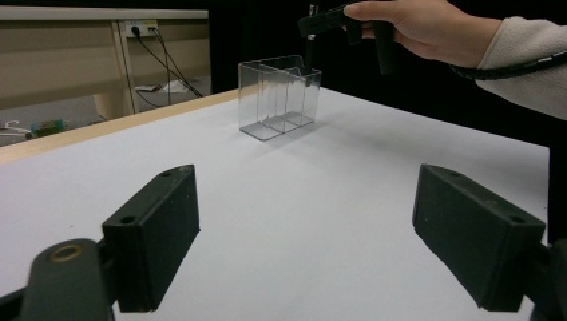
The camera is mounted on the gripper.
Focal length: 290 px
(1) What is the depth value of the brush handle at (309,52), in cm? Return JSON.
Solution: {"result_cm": 44.2}
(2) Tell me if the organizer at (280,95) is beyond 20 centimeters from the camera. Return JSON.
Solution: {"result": true}
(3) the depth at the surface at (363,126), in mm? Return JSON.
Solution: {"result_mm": 523}
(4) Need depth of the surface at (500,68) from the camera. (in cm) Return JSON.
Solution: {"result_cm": 34.2}
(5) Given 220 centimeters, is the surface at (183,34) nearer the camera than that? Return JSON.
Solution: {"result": true}
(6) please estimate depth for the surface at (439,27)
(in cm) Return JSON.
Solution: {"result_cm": 34.6}
